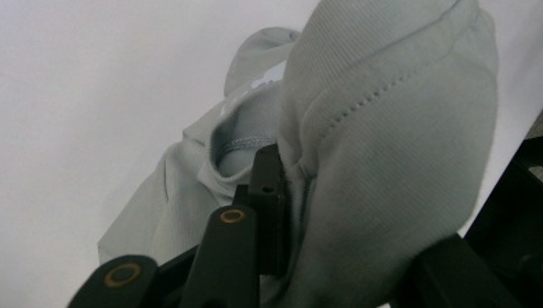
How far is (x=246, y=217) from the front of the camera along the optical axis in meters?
0.07

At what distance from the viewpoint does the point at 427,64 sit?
66 millimetres

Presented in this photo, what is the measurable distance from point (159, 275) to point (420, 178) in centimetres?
5.7

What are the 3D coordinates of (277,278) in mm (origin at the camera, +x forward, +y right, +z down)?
(87, 2, 36)

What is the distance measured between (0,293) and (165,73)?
0.660 ft

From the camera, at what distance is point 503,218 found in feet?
1.17

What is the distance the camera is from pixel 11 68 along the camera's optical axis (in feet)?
0.74

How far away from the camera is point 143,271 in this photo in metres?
0.06

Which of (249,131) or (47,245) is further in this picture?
(47,245)

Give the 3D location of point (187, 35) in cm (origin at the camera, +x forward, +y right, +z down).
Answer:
(23.4, -6.6, -9.3)

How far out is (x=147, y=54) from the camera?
0.23 m

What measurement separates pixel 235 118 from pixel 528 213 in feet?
1.31

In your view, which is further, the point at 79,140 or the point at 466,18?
the point at 79,140

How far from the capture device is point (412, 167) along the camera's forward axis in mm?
63

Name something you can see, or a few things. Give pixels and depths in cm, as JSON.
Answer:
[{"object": "cloth", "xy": [386, 124], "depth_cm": 6.4}]

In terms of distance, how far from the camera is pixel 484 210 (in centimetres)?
37.1

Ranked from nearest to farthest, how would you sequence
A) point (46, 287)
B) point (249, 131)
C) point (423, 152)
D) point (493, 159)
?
1. point (423, 152)
2. point (249, 131)
3. point (46, 287)
4. point (493, 159)

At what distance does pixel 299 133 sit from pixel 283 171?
17 millimetres
